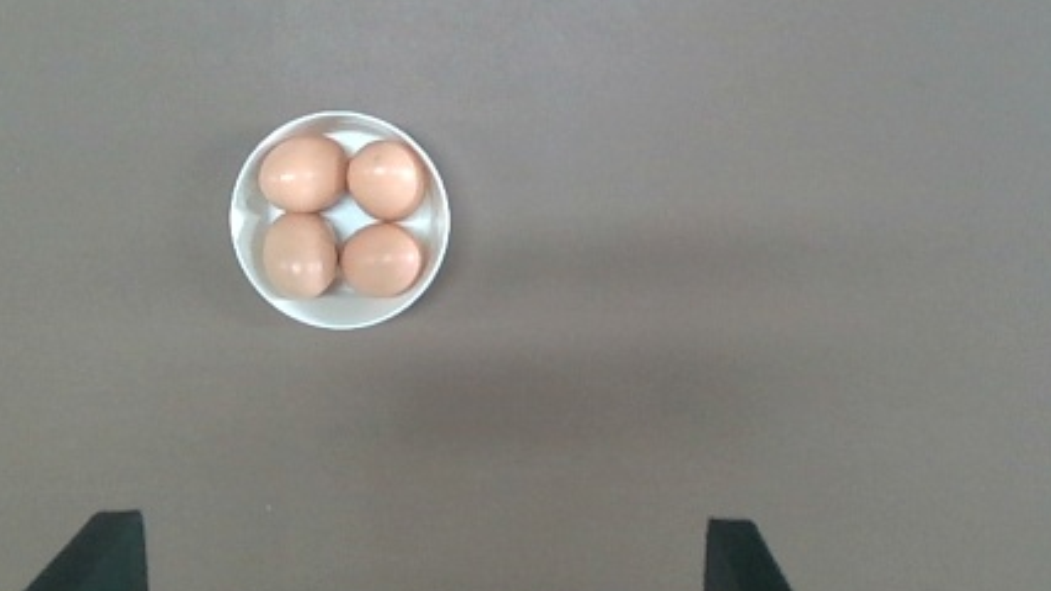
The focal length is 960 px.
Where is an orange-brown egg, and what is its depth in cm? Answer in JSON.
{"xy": [299, 240], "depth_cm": 51.9}
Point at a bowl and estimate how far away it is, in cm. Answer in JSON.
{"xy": [340, 306], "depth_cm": 53.4}
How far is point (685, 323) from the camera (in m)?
0.567
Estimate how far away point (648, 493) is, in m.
0.579
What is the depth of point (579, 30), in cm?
54.8
